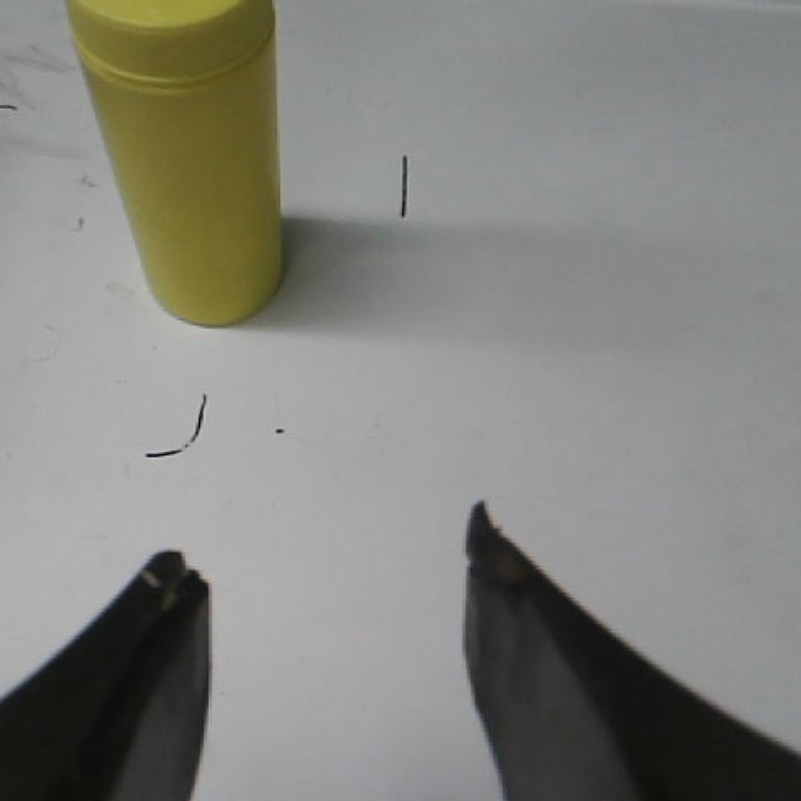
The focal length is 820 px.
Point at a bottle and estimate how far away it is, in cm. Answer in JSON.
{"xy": [179, 70], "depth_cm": 23.9}
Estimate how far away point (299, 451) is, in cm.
34.4
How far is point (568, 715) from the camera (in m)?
0.073
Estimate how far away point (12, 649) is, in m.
0.306
